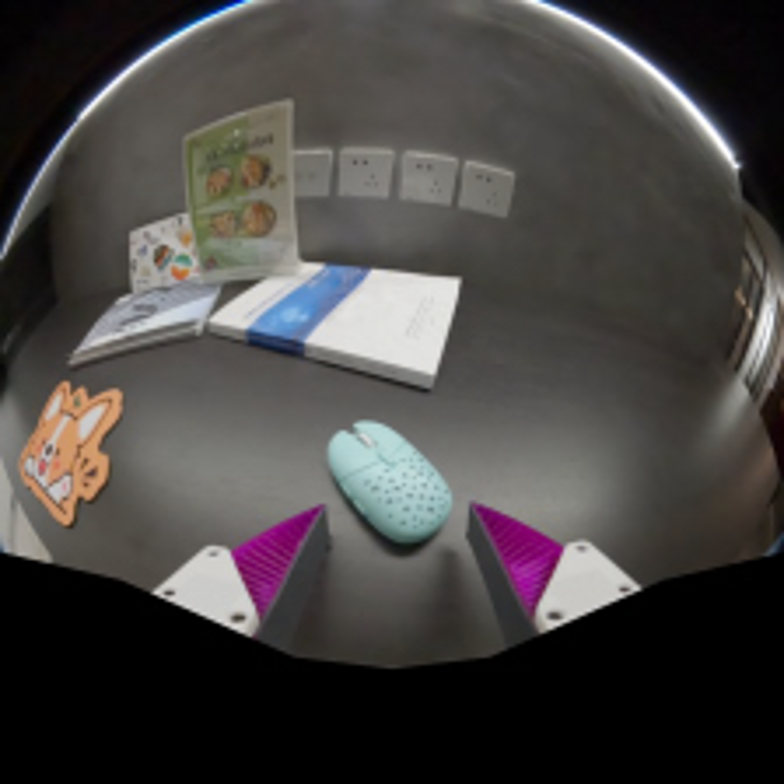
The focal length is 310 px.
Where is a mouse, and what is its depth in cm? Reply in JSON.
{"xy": [386, 477], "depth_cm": 19.7}
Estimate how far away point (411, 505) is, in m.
0.186
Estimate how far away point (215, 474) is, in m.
0.214
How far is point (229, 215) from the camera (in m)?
0.388
